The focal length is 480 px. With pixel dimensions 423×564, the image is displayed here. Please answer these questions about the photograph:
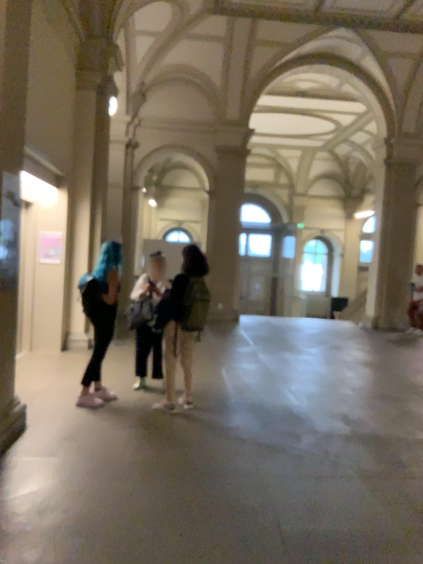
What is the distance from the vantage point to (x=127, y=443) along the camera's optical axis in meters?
3.86

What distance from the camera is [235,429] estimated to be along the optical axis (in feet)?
14.1

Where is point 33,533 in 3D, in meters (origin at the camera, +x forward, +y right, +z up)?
(2.54, -0.95, -1.34)

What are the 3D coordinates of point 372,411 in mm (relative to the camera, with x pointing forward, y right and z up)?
(4934, 1652, -1360)

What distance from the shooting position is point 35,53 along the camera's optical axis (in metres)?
4.87

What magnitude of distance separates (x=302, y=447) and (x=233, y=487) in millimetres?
956

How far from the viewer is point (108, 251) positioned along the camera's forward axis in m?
4.82

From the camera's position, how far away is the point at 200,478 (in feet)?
10.9

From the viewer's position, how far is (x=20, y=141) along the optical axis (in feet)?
12.0

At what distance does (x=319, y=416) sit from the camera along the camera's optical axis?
15.5 feet

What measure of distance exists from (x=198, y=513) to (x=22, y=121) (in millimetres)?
3064

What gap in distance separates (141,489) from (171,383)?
176cm

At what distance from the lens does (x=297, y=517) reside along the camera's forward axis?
288cm

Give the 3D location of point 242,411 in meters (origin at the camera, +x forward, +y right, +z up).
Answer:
(4.76, 0.30, -1.31)

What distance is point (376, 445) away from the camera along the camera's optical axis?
4.09 m

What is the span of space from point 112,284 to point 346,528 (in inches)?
117

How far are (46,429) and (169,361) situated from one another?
1.34 metres
